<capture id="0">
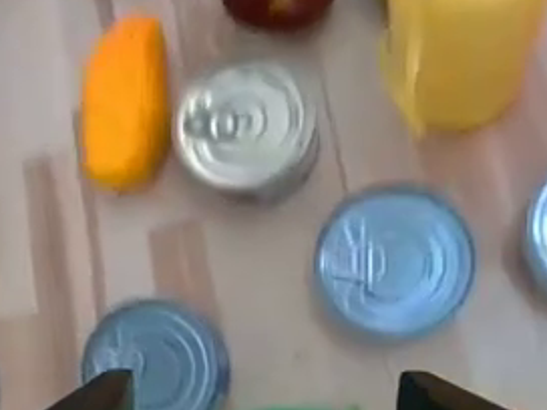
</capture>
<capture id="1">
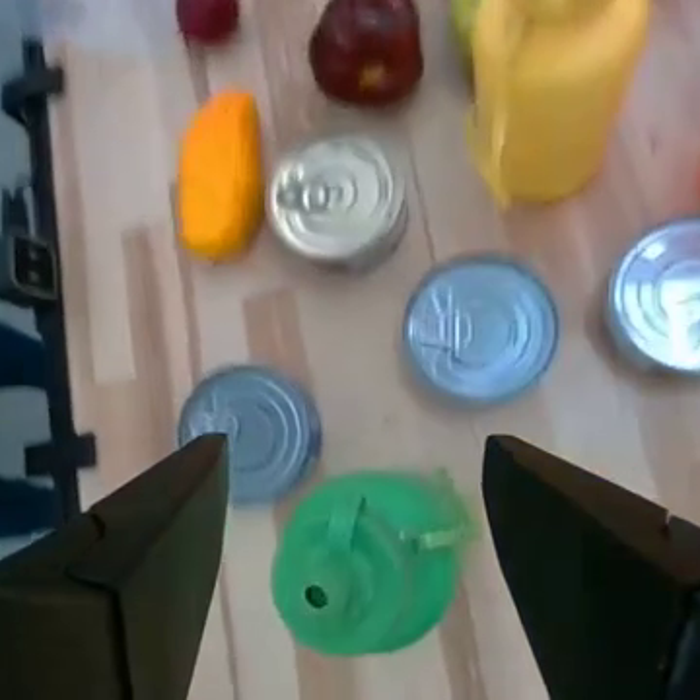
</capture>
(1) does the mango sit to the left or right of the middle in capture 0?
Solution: left
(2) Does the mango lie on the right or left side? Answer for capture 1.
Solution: left
